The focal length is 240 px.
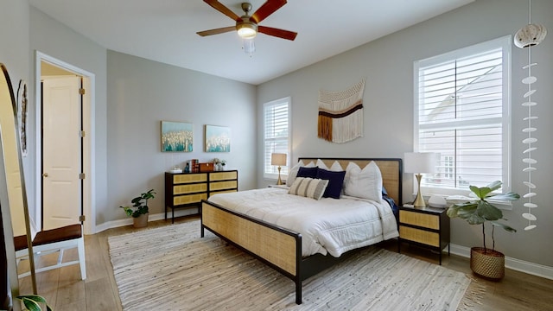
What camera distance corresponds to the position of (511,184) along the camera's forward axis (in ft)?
8.43

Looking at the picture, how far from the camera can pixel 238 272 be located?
2.53 meters

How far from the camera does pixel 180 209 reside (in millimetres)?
4891

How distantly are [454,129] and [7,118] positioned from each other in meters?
4.15

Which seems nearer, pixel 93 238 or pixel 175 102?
pixel 93 238

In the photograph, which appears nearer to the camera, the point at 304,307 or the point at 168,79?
the point at 304,307

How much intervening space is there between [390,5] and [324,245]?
2.86 meters

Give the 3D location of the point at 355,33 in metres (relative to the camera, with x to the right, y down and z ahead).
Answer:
(1.17, -1.80, 3.51)

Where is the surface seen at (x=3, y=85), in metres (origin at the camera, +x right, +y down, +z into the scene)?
(-1.66, -0.43, 1.45)

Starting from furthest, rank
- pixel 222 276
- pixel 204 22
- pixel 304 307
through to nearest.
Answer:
1. pixel 204 22
2. pixel 222 276
3. pixel 304 307

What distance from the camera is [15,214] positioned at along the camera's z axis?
1485 millimetres

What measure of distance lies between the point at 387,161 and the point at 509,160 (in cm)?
130

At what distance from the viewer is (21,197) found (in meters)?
1.48

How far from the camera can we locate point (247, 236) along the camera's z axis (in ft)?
8.64

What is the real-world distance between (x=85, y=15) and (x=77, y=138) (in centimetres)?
182

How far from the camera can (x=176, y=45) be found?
3.89m

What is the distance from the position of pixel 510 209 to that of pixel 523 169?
0.45m

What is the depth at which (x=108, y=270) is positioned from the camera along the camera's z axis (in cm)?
259

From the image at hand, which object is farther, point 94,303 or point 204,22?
point 204,22

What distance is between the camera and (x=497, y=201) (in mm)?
2625

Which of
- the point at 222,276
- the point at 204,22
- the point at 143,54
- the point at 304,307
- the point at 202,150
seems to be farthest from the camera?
the point at 202,150

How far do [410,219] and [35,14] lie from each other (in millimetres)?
5269

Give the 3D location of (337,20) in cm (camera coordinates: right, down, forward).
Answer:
(81, -179, 315)
